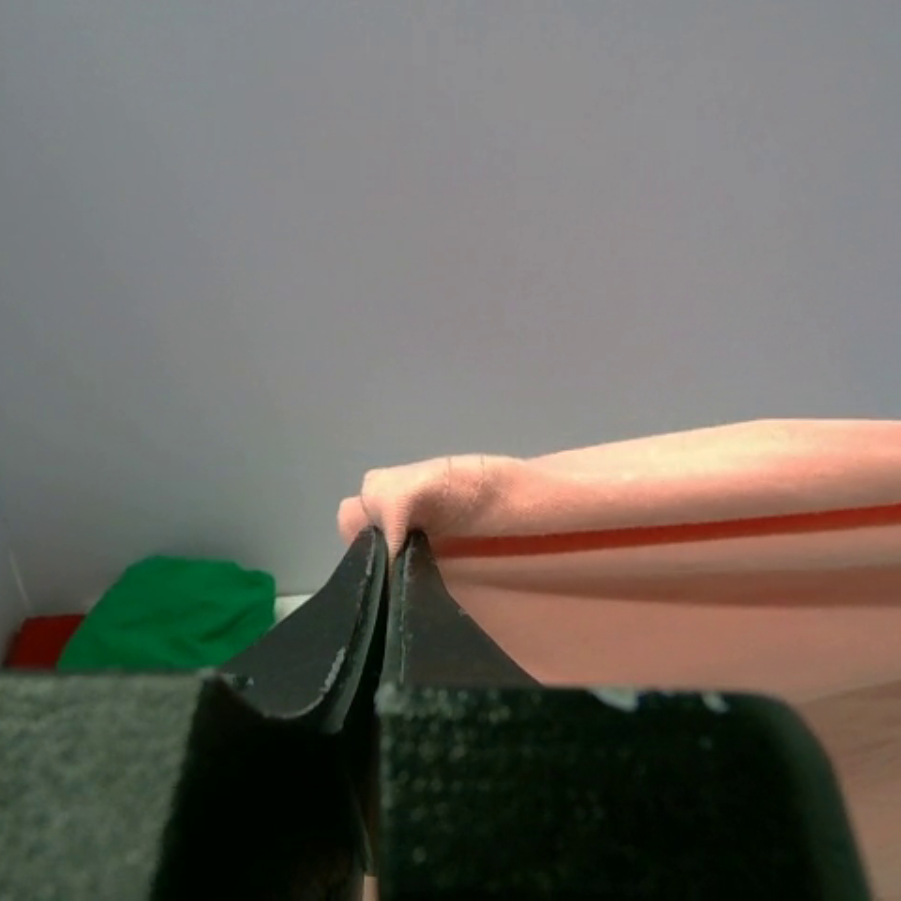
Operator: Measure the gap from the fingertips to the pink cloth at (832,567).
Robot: 3.6 inches
